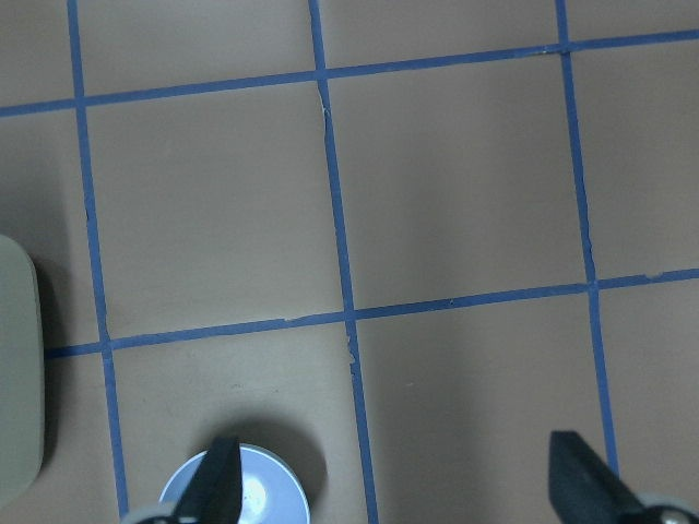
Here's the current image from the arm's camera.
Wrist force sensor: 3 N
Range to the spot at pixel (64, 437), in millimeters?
Roughly 483 millimeters.

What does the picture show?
A gripper's dark fingertips reach in over a grey surface marked with a grid of blue lines, with a round pale-blue object at the bottom and a pale greenish object at the left edge.

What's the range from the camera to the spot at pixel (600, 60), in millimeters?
Its depth is about 482 millimeters.

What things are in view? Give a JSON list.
["grey surface with blue grid lines", "round pale-blue object", "pale greenish object with rounded corners", "dark gripper fingers"]

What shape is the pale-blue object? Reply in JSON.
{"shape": "round"}

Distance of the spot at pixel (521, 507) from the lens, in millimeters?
The depth is 500 millimeters.

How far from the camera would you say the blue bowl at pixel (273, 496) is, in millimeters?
It's roughly 464 millimeters from the lens.

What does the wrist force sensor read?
The wrist force sensor reads 3 N.

